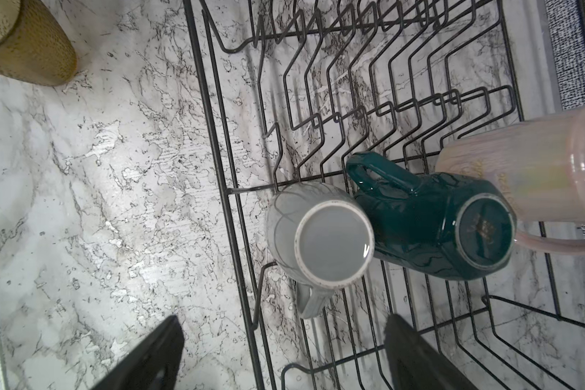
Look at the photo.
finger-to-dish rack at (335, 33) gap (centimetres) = 32
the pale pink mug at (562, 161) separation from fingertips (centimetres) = 23
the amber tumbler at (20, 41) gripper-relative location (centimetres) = left: 19 / up: 10 / forward: 14
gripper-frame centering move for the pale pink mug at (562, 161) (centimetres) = right: 21 / up: 3
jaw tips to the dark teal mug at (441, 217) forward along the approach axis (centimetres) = 8
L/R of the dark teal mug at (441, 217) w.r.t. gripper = right
